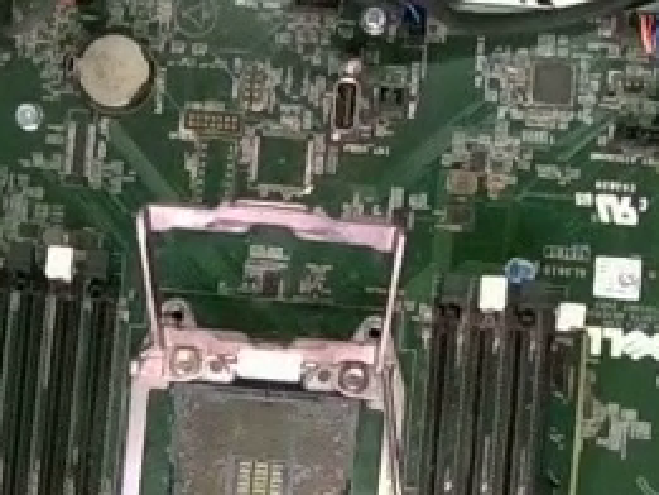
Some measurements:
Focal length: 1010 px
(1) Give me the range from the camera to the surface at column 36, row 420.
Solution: 10.9 inches
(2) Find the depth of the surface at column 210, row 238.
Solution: 11.1 inches
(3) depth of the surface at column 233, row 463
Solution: 10.9 inches
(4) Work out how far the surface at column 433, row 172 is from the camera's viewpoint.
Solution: 11.1 inches
